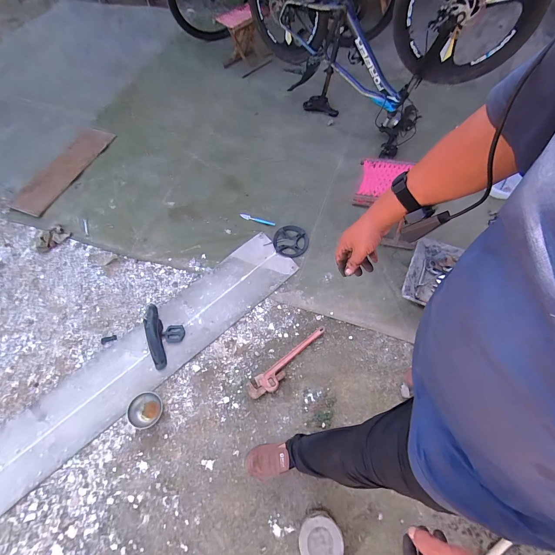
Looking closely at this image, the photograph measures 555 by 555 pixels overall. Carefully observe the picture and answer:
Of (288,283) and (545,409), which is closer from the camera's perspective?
(545,409)

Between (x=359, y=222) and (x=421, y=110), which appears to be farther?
(x=421, y=110)

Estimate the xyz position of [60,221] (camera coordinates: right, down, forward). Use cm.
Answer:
(-129.9, -33.4, 167.7)

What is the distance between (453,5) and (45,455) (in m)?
2.251

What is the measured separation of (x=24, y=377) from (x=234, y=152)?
1.580m

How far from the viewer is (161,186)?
1672 millimetres

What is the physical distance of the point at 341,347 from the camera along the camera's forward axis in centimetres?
117.2

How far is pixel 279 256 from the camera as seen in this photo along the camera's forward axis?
4.611 feet

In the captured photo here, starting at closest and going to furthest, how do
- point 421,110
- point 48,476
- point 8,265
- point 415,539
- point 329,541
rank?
point 415,539
point 329,541
point 48,476
point 8,265
point 421,110

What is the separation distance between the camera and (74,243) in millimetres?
1527

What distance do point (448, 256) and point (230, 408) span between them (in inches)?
44.68

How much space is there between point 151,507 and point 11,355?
35.81 inches

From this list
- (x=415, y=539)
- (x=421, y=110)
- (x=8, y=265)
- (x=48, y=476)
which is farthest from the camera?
(x=421, y=110)

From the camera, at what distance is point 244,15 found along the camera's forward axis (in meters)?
1.981

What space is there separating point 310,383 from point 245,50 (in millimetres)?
2290

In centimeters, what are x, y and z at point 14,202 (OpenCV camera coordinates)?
(-155.0, -44.4, 165.0)

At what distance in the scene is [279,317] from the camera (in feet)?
4.155

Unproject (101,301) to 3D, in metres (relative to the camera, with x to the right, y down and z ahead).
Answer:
(-0.856, 0.117, 1.361)

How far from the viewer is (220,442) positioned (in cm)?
106.3

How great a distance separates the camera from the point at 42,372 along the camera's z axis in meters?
1.197

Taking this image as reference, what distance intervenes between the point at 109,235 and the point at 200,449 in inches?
46.19

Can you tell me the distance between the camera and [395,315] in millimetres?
1220

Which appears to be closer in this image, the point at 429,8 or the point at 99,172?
the point at 429,8
